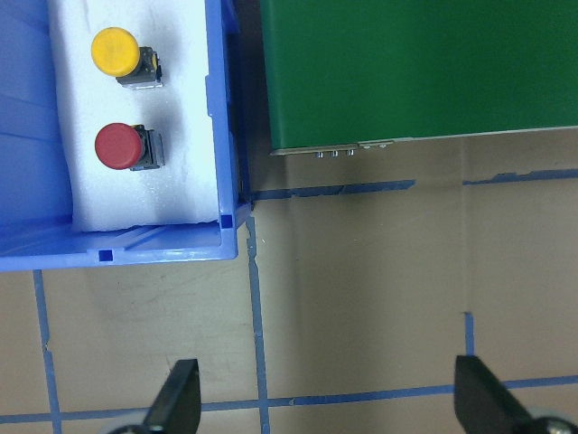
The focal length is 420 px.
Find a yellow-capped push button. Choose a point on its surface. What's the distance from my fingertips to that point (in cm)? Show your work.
Where the fingertips would meet: at (323, 368), depth ~ 16.0 cm
Yellow-capped push button: at (115, 50), depth ~ 34.0 cm
Forward = object depth - fingertip depth = 34.0 - 16.0 = 18.0 cm
Right of the fingertips ~ -15.7 cm
Down from the fingertips ~ -19.4 cm
Straight-line distance = sqrt(forward**2 + right**2 + down**2) = sqrt(18.0**2 + (-15.7)**2 + (-19.4)**2) = 30.8 cm
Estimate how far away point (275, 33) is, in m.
0.374
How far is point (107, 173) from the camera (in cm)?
42.7
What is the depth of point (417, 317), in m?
0.470
